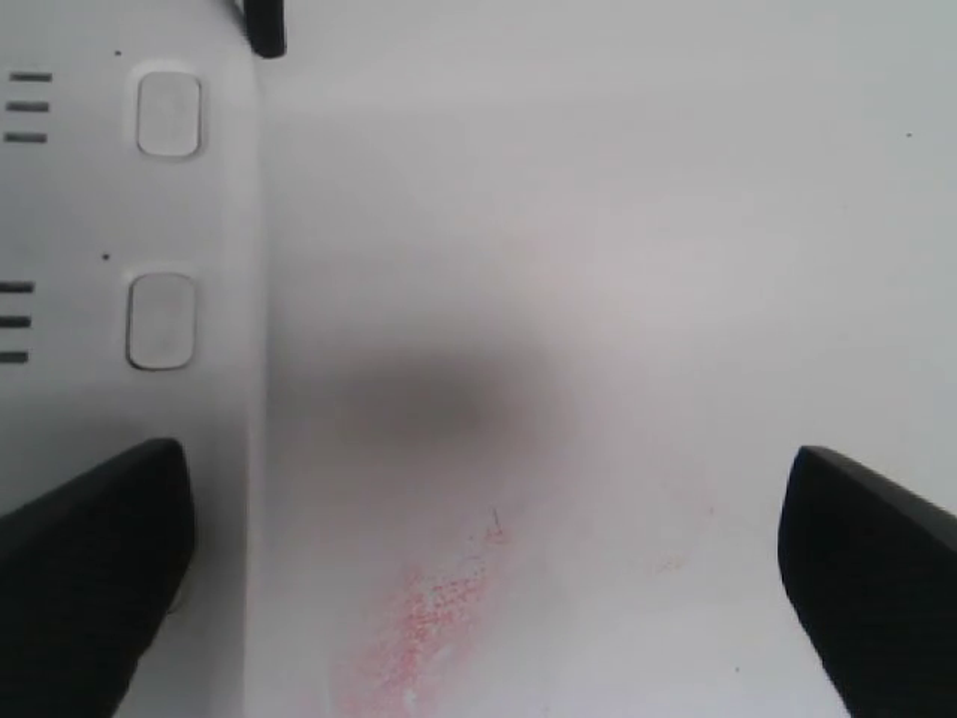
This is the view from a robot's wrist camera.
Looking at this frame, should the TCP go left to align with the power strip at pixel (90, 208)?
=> Yes
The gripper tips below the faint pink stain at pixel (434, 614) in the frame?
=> No.
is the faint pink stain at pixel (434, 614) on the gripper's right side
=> No
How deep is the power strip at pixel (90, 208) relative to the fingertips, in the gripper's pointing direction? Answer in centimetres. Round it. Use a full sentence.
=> Measured along the approach axis, the fingertips are short of the power strip at pixel (90, 208) by 4 cm.
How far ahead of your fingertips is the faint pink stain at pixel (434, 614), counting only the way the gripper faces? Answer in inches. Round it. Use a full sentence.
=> The approach-axis offset between the TCP and the faint pink stain at pixel (434, 614) is 1 in.
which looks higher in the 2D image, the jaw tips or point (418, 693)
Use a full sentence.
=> The jaw tips are higher in the 2D image.
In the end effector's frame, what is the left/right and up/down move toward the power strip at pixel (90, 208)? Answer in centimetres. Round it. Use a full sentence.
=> To line the gripper up with the power strip at pixel (90, 208) in its own frame, it should move 7 cm to the left and 5 cm up.
